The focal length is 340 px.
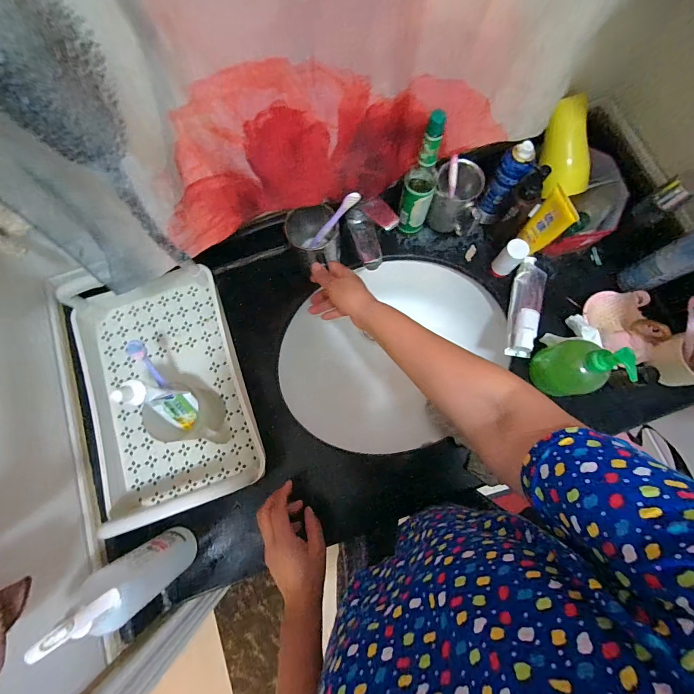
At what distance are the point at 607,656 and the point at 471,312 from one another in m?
0.569

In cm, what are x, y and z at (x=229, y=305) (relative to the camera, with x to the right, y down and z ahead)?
(-21.9, -7.7, 63.2)

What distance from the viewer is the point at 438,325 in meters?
0.755

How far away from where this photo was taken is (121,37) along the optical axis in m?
0.260

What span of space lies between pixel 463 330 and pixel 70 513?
708 millimetres

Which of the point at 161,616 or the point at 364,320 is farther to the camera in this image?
the point at 161,616

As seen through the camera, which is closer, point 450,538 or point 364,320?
point 450,538

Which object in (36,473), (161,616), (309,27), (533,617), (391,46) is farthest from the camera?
(161,616)

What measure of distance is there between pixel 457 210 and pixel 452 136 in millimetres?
126

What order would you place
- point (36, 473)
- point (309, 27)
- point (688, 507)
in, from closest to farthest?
point (688, 507) < point (309, 27) < point (36, 473)

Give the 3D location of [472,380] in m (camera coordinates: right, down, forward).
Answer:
(0.131, 0.035, 0.354)

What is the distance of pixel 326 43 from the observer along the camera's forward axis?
31.0 cm

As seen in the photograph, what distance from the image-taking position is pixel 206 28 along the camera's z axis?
284mm

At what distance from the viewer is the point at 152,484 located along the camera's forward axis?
51.2 cm

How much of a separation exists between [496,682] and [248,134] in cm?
51.0

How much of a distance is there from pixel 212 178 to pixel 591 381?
22.77 inches

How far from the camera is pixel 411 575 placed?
0.308 m

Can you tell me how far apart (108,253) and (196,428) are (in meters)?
0.238

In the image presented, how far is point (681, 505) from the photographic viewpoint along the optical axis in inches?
7.57

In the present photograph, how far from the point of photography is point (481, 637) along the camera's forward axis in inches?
8.49

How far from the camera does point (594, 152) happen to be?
0.616m

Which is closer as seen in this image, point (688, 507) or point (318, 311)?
point (688, 507)

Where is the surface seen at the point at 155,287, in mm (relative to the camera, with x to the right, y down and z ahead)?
(-326, -101, 577)
